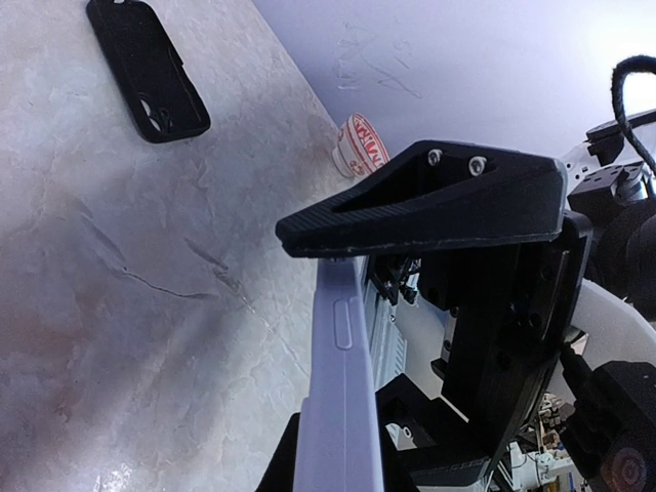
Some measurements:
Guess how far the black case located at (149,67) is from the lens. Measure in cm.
24.3 cm
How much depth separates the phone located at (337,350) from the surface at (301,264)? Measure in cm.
28.0 cm
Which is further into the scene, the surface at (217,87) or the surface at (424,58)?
the surface at (424,58)
